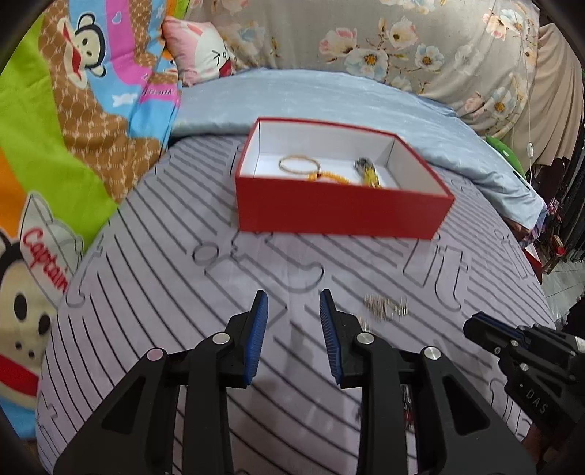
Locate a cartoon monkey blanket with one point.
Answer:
(73, 110)

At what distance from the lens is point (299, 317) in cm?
16.9

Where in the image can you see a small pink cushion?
[199,51]

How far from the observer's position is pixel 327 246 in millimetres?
221

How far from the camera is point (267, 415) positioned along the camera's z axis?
0.380ft

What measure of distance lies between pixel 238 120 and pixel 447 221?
1.278ft

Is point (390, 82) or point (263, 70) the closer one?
point (263, 70)

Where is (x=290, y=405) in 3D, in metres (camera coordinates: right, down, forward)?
(-0.001, 0.114, 0.122)

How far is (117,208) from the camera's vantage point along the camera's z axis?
23.5cm

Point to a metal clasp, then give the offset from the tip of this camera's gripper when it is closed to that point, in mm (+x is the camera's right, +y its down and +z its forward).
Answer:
(368, 172), offset (107, -127, 167)

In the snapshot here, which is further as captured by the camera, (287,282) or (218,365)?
(287,282)

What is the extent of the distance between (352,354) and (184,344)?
13.1cm

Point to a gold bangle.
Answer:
(298,164)

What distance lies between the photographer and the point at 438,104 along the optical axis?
87.8cm

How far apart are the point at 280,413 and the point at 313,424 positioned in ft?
0.079

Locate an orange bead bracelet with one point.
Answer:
(329, 178)

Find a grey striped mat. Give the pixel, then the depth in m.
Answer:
(183, 278), 0.181 m

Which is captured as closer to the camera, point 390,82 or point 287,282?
point 287,282

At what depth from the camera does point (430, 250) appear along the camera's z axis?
0.229m

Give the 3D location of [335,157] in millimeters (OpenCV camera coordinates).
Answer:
(71, -133, 352)

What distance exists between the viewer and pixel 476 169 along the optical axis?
395 mm

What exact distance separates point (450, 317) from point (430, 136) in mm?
506

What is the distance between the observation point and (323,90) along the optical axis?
659 mm
